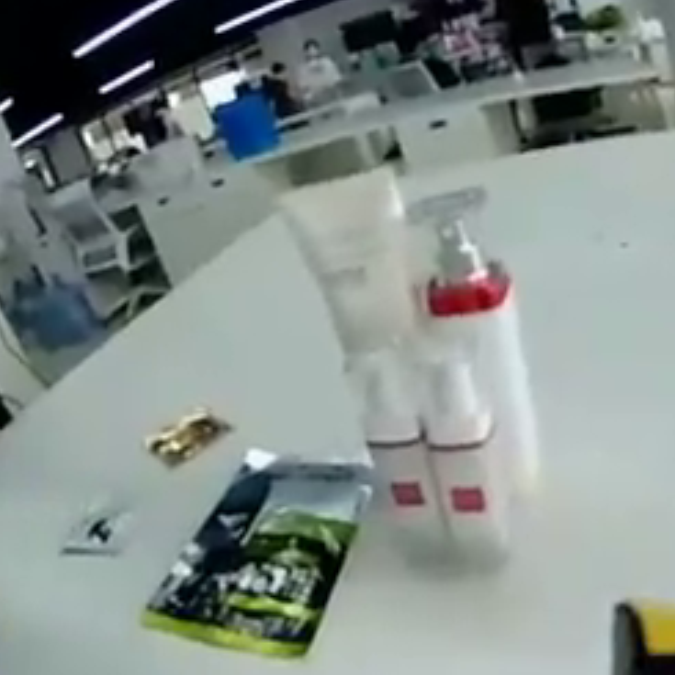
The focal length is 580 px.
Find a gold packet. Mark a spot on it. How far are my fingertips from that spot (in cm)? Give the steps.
Where the fingertips would meet: at (326, 597), depth: about 12.8 cm
Gold packet: at (202, 428), depth: about 50.0 cm
Forward = object depth - fingertip depth = 50.0 - 12.8 = 37.2 cm
Right of the fingertips: about -7.8 cm
Down from the fingertips: about 0.3 cm
Total distance = sqrt(forward^2 + right^2 + down^2) = sqrt(37.2^2 + (-7.8)^2 + 0.3^2) = 38.0 cm
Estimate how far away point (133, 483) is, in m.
0.459
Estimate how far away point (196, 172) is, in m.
3.143
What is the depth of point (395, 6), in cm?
439.4
